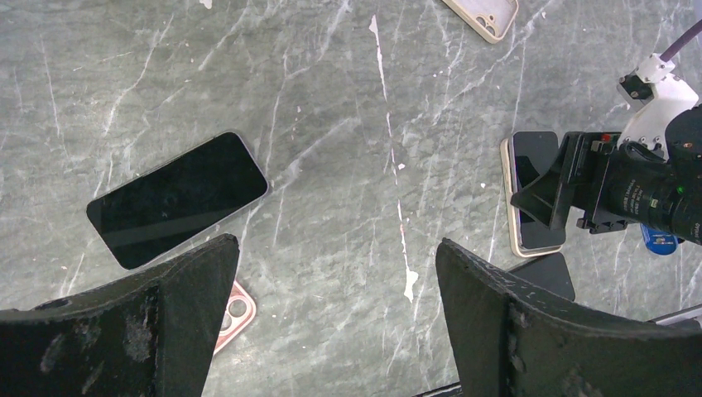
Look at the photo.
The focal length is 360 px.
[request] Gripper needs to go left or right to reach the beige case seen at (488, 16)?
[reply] right
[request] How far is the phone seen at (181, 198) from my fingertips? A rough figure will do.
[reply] 233 mm
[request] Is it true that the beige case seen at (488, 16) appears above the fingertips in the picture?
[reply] yes
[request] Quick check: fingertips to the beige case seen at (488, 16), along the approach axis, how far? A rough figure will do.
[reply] 395 mm
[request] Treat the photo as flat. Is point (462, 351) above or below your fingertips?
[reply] below
